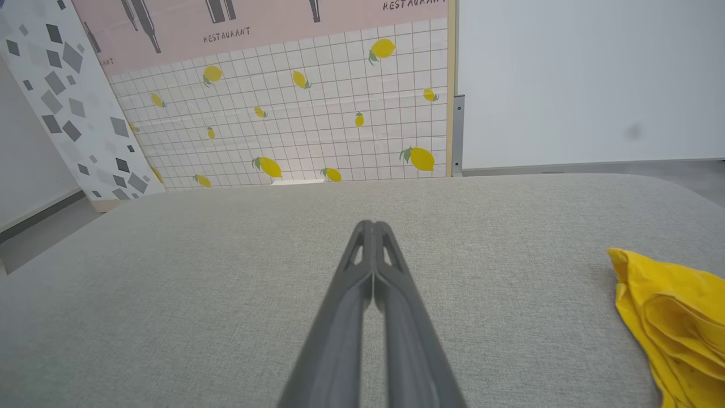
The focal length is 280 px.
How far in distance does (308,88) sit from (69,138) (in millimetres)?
1214

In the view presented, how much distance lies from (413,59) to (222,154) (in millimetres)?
808

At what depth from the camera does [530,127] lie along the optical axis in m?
1.035

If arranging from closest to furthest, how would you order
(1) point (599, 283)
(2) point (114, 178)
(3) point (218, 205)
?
(1) point (599, 283), (3) point (218, 205), (2) point (114, 178)

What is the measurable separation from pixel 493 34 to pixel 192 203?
1.012 m

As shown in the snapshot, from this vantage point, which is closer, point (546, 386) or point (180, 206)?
point (546, 386)

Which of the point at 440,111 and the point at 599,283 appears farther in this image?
the point at 440,111

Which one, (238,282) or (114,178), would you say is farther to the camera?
(114,178)

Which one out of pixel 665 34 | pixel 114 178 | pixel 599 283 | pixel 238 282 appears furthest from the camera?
pixel 114 178

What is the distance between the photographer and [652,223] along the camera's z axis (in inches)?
11.98

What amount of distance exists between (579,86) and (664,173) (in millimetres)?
501

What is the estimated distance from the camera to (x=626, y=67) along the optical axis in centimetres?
89.0

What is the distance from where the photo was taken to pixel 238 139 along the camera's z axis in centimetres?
107.2

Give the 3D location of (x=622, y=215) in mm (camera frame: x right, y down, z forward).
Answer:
(311, 16, 325)

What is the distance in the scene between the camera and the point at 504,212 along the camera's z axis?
13.99 inches

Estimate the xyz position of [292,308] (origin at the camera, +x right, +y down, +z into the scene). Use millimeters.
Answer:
(-67, 103, 268)

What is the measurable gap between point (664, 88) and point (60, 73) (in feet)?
7.371

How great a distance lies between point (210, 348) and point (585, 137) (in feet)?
4.254

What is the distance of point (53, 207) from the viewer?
5.272 feet

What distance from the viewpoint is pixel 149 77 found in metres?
1.004

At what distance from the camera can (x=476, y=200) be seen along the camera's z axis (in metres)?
0.393

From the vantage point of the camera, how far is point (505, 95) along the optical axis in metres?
0.996

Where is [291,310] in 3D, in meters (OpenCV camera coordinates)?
(-0.067, 0.104, 0.266)
